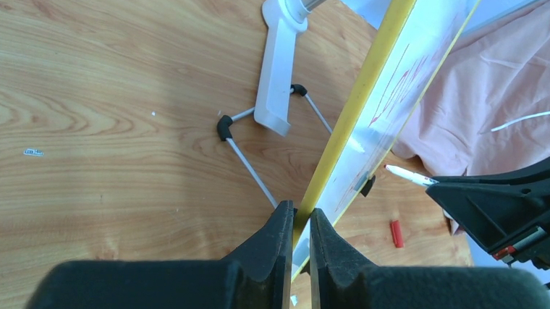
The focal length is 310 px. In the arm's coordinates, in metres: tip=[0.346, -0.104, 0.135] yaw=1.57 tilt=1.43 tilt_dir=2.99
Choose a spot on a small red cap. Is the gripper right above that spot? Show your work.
Small red cap: at (396, 233)
Spot straight below the gripper: (179, 254)
Gap right in the image ≈ 0.336 m
Gap up in the image ≈ 0.095 m
Image right, in the arm's axes = (cos(yaw), sin(yaw)) = (cos(1.57), sin(1.57)) = (0.001, 1.000)
Image up, in the arm's axes = (-sin(yaw), cos(yaw)) = (-1.000, 0.001)
Move = gap right * image right + gap up * image up = 0.336 * (0.001, 1.000) + 0.095 * (-1.000, 0.001) = (-0.095, 0.336) m
Goal = tip + move = (0.346, -0.104) + (-0.095, 0.336) = (0.251, 0.232) m
Distance to move = sqrt((-0.095)^2 + 0.336^2) = 0.349 m
Lined up (within 0.02 m)? 0.349 >= 0.02, so no
